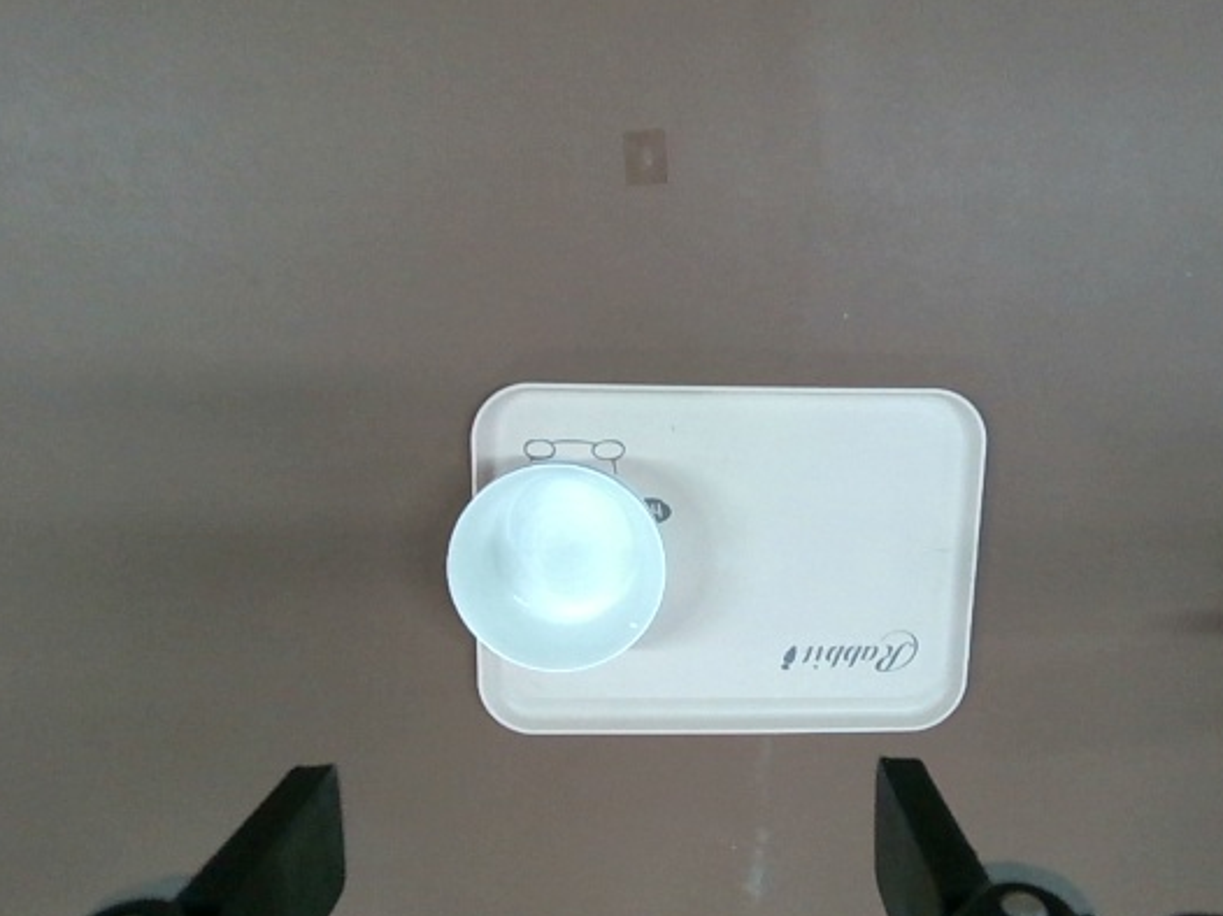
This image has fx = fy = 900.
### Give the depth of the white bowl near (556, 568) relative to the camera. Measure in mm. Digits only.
536

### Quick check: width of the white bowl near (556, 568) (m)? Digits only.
0.119

